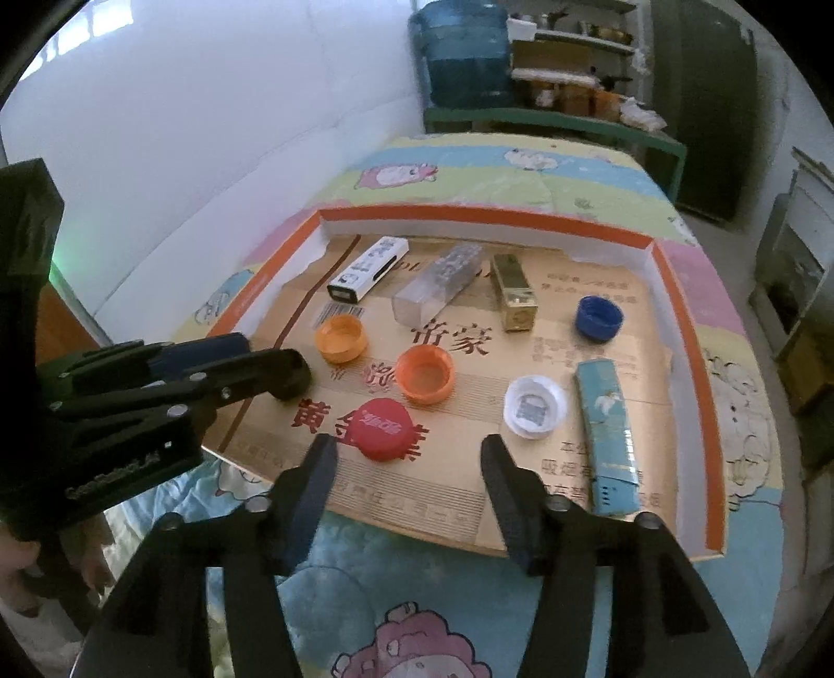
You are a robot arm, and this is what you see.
**Question:** If the red cap at (379, 428) got shoved away from the blue cap at (599, 318), would it move to the right from the camera's view?
**Answer:** no

**Question:** Going to the blue cap at (599, 318) after the red cap at (379, 428), would the gripper head left or right?
**Answer:** right

